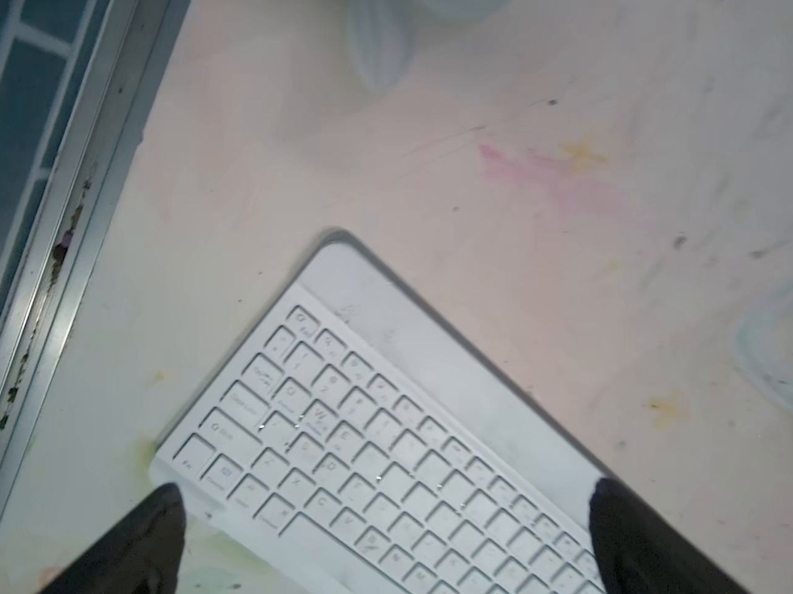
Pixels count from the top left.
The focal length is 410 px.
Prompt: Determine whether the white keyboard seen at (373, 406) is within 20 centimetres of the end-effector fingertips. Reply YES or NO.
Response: YES

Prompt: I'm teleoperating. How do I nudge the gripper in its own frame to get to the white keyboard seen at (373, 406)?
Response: left: 0.7 centimetres, down: 7.1 centimetres, forward: 9.0 centimetres

